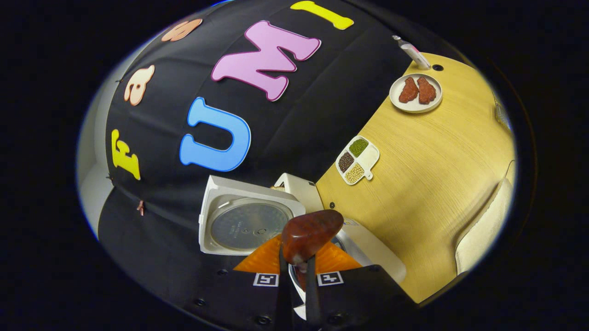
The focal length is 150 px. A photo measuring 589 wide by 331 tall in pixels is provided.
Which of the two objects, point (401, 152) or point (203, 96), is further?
point (203, 96)

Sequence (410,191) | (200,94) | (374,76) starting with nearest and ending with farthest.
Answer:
(410,191), (200,94), (374,76)

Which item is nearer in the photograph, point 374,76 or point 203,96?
point 203,96

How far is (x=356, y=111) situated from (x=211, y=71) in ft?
1.95

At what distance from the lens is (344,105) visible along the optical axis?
505 millimetres

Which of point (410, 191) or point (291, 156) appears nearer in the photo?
point (410, 191)

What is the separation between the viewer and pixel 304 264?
0.285 feet

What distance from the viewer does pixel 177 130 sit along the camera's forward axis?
429 millimetres

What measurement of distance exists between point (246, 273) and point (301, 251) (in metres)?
0.04

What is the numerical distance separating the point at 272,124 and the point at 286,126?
5.2 centimetres

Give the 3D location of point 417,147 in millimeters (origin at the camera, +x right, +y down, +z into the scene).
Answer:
(317, -64, 280)

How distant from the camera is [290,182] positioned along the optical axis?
49.7cm

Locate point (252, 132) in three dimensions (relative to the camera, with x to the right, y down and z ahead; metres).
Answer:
(-0.155, -0.155, 0.507)

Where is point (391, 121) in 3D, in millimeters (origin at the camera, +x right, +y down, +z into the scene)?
(311, -177, 375)

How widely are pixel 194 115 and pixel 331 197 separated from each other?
0.62 m

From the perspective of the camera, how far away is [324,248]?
0.333 feet

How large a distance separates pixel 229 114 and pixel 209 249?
485mm

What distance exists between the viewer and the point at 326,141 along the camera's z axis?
585mm

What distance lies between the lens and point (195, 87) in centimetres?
36.3

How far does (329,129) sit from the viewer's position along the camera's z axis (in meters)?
0.56

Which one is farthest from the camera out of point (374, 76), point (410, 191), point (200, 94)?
point (374, 76)

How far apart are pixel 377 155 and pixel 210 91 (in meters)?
0.60

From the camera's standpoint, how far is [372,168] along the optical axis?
15.86 inches
